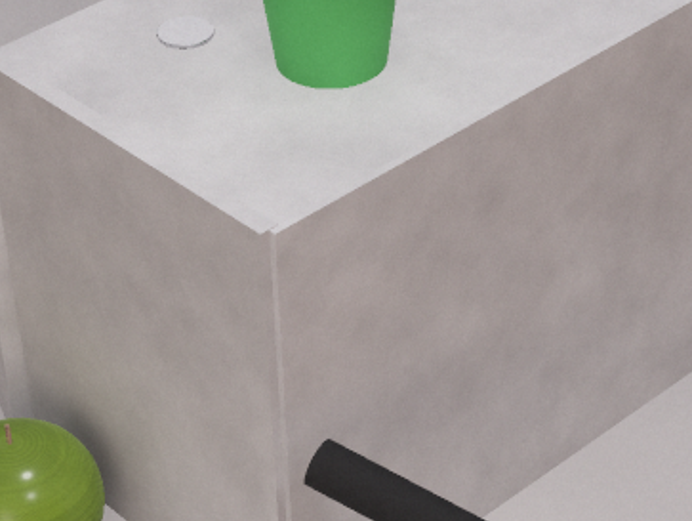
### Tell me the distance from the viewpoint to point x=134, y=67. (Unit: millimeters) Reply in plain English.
Along the camera's viewing axis, point x=134, y=67 is 920 millimeters out.

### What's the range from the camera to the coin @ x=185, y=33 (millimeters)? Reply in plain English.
Looking through the camera, the coin @ x=185, y=33 is about 939 millimeters away.

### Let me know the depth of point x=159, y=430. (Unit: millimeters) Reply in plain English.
In this image, the depth of point x=159, y=430 is roughly 957 millimeters.

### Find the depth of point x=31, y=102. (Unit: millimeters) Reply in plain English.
The estimated depth of point x=31, y=102 from the camera is 911 millimeters.

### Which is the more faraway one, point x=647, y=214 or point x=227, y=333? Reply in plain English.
Out of point x=647, y=214 and point x=227, y=333, the one further from the camera is point x=647, y=214.

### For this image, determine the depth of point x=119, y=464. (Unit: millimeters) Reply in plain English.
In camera coordinates, point x=119, y=464 has a depth of 1006 millimeters.

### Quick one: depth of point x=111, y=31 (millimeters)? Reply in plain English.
The distance between the lens and point x=111, y=31 is 946 millimeters.

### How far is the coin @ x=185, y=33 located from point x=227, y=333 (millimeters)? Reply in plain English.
The segment joining the coin @ x=185, y=33 and point x=227, y=333 has a length of 151 millimeters.

